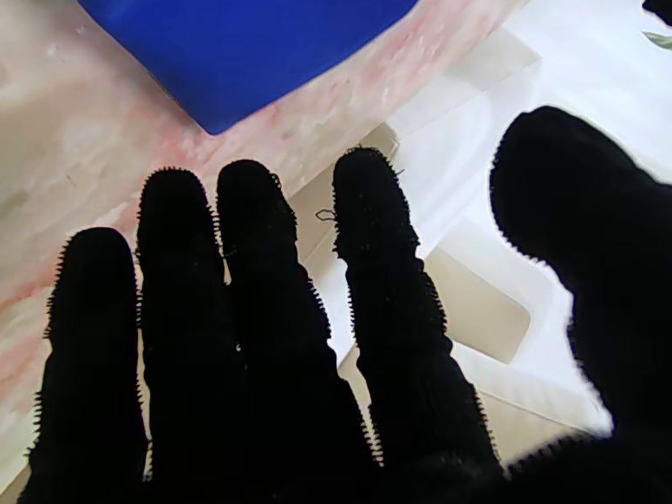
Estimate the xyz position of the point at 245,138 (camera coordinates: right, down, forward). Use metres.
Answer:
(-0.060, -0.075, 0.308)

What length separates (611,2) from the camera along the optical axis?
0.779 meters

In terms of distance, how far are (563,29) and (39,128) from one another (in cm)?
77.0

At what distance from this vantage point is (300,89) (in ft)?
1.053

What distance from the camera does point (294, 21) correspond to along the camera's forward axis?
0.204 meters

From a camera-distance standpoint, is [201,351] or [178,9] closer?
[201,351]

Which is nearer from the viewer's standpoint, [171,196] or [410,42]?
[171,196]

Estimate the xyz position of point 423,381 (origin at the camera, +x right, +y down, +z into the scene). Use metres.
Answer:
(0.016, 0.024, 0.092)

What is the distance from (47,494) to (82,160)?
0.538 ft

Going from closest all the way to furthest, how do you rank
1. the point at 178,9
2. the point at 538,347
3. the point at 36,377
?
the point at 178,9 < the point at 36,377 < the point at 538,347

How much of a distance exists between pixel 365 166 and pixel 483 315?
40.3cm

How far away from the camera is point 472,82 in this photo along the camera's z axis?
630 mm

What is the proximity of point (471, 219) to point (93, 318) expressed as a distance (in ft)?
1.602

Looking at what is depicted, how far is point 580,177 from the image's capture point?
72 mm

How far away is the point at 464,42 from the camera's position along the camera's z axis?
583 millimetres

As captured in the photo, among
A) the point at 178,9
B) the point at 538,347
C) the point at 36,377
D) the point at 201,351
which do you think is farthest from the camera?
the point at 538,347

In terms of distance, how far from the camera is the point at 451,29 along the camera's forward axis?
501 millimetres

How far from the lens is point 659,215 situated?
64 mm

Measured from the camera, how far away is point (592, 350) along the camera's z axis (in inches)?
2.68

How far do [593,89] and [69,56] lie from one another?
70.4cm

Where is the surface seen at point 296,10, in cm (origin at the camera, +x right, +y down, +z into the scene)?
(-1.7, -10.4, 19.9)

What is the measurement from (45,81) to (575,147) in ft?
0.556

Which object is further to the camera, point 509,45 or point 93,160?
point 509,45
